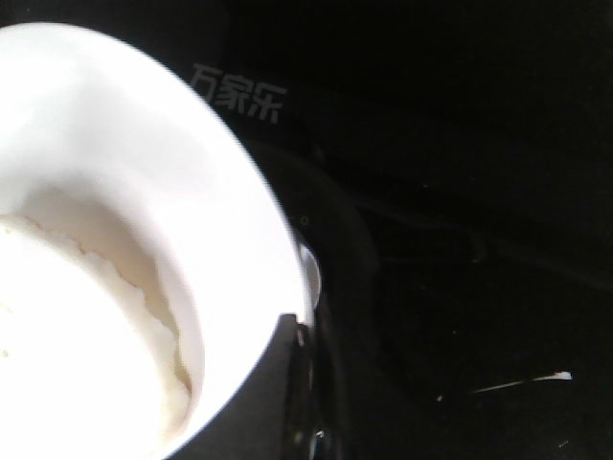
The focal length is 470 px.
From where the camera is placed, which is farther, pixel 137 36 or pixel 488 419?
pixel 137 36

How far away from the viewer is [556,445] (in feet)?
0.54

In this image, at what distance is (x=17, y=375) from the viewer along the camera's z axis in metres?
0.16

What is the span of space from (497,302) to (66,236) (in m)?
0.16

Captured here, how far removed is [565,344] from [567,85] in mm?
91

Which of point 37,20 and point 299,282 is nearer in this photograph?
point 299,282

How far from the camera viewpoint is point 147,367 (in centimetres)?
16.0

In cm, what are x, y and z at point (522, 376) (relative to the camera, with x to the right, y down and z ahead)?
(7.7, 5.5, 16.8)

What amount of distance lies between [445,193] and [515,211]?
0.03 m

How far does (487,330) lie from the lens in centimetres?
17.2

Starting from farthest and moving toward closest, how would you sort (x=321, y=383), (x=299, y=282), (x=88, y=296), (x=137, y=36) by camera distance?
(x=137, y=36)
(x=88, y=296)
(x=299, y=282)
(x=321, y=383)

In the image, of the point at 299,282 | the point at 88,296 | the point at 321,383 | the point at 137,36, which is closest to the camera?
the point at 321,383

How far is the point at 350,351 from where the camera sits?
9.5cm

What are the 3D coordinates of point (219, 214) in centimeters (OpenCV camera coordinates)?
(-2.8, -0.2, 15.6)

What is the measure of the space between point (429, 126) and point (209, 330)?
11.0cm

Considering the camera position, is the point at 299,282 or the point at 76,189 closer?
the point at 299,282

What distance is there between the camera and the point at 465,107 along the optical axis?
0.18 m

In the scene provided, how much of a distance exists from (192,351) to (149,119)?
0.262 feet

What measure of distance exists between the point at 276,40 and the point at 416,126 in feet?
0.22

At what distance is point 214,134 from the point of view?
153 mm

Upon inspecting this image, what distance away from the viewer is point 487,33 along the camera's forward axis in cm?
17.6

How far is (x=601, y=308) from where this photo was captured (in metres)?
0.16

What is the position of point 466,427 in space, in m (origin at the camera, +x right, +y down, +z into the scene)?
(0.058, 0.074, 0.170)
